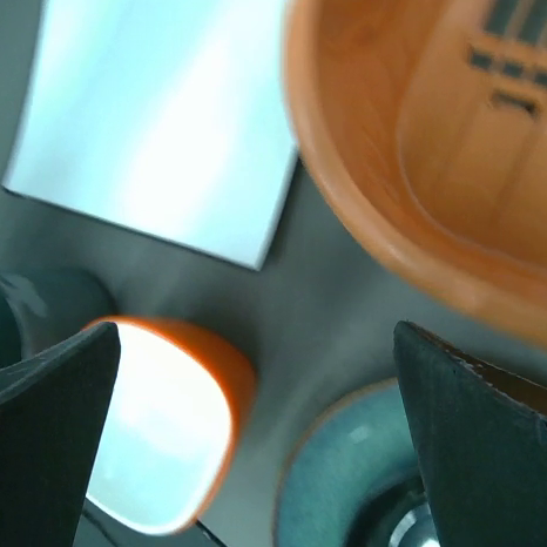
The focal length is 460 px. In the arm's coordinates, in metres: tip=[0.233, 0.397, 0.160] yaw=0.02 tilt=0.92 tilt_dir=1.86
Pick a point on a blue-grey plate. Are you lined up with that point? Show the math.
Blue-grey plate: pixel (355, 453)
Spot straight below the gripper: (334, 302)
Gap right in the image ≈ 0.016 m
Gap up in the image ≈ -0.086 m
Image right, in the arm's axes = (cos(yaw), sin(yaw)) = (cos(0.02), sin(0.02)) = (1.000, 0.020)
Image up, in the arm's axes = (-sin(yaw), cos(yaw)) = (-0.020, 1.000)
Move = gap right · image right + gap up · image up = 0.016 · (1.000, 0.020) + (-0.086) · (-0.020, 1.000) = (0.018, -0.086) m
Goal = tip + move = (0.233, 0.397) + (0.018, -0.086) = (0.251, 0.311) m
Distance to move = √(0.018² + (-0.086)²) = 0.088 m
Lined up (within 0.02 m)? 0.088 ≥ 0.02, so no
